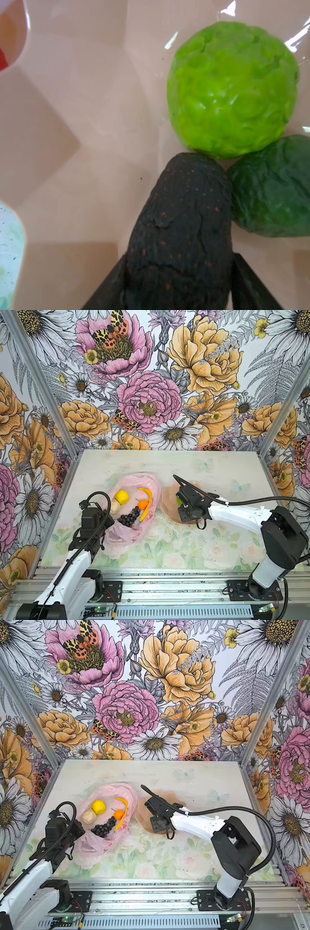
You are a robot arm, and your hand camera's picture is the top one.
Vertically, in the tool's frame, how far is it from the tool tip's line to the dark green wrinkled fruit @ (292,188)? 4.1 centimetres up
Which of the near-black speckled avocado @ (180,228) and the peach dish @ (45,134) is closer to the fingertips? the near-black speckled avocado
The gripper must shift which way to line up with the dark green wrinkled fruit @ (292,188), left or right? right
